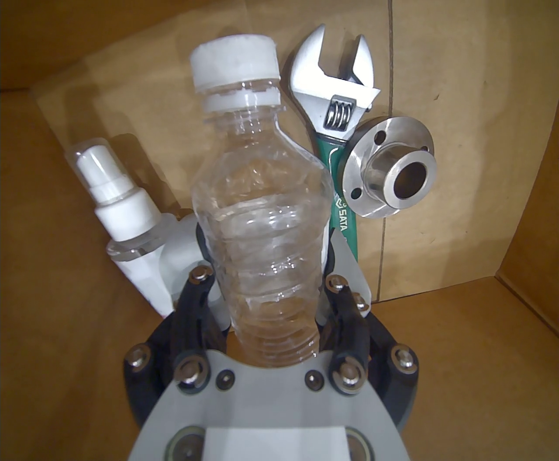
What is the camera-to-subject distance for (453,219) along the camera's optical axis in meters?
0.151

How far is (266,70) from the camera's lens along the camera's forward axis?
0.074 metres

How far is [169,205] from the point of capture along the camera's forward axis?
0.132 m

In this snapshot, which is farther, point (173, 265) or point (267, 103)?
point (173, 265)

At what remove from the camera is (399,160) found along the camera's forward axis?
98mm

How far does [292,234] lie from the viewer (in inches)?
3.47

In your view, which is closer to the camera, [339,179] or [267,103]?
[267,103]

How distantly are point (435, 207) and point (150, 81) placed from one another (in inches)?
7.60

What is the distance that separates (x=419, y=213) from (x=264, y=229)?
12.8cm

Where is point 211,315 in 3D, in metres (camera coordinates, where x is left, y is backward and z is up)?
(0.025, -0.086, -0.034)

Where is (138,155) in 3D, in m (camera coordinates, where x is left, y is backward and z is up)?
(0.075, -0.115, 0.044)

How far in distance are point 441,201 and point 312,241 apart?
117 millimetres

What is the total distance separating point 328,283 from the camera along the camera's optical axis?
3.84 inches

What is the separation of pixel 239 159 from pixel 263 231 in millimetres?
31

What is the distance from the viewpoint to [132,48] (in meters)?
0.092

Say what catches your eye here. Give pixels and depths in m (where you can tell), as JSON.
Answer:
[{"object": "white spray bottle", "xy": [119, 197], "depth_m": 0.104}, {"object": "clear plastic bottle", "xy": [262, 206]}, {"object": "box floor", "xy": [458, 130], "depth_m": 0.119}, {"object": "round metal flange", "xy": [389, 169], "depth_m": 0.101}, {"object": "green-handled adjustable wrench", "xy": [336, 109], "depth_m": 0.102}]

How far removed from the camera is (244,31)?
0.094m
